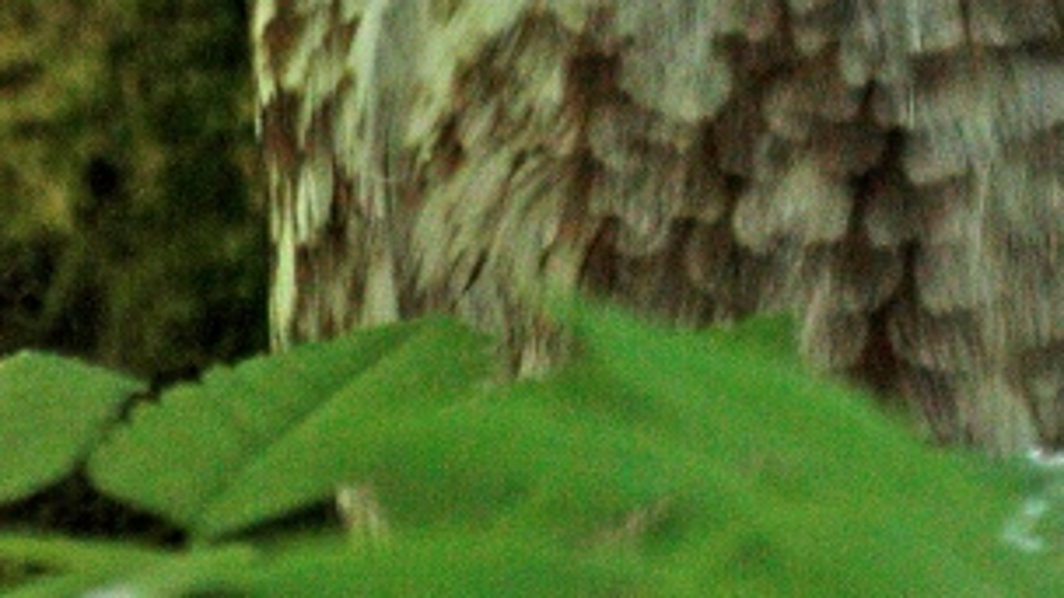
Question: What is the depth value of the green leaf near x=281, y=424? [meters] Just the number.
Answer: 0.326

